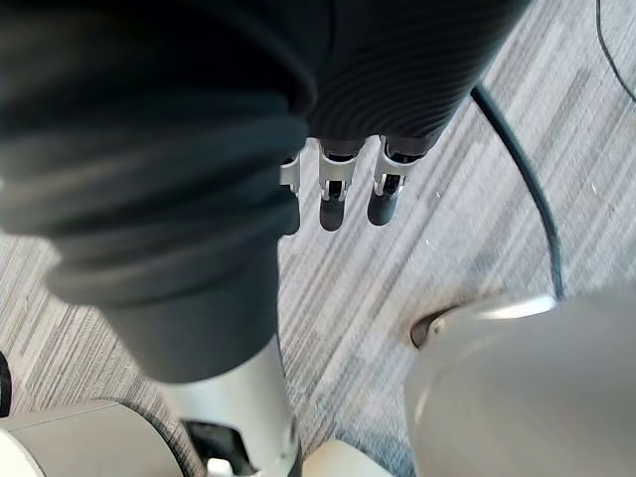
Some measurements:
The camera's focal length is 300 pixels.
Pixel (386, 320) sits 54.0 centimetres from the camera.
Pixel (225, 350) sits 6.3 centimetres from the camera.
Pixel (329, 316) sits 57.2 centimetres from the camera.
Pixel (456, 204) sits 53.2 centimetres from the camera.
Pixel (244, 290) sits 6.1 centimetres from the camera.
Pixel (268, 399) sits 7.4 centimetres from the camera.
